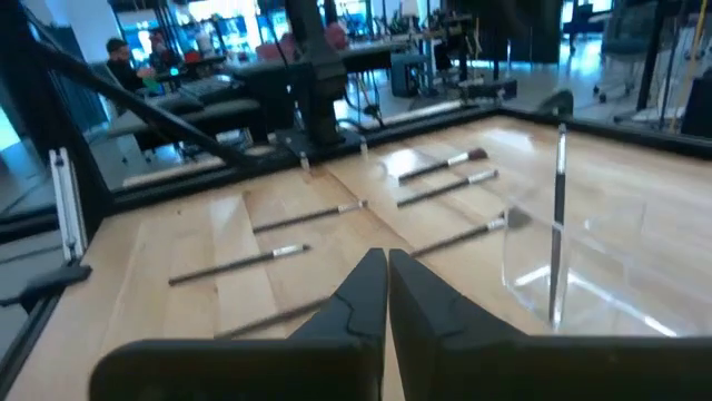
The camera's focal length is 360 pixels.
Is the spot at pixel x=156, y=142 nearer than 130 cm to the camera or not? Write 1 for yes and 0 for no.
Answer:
1
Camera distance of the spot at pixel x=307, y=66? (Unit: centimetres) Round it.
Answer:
55 cm from the camera.
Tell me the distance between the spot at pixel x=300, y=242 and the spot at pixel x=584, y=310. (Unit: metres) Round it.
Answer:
Around 0.26 m.
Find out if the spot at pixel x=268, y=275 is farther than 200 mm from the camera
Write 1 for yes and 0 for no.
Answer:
1
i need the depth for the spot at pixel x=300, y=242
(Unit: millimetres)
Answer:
Around 390 mm.
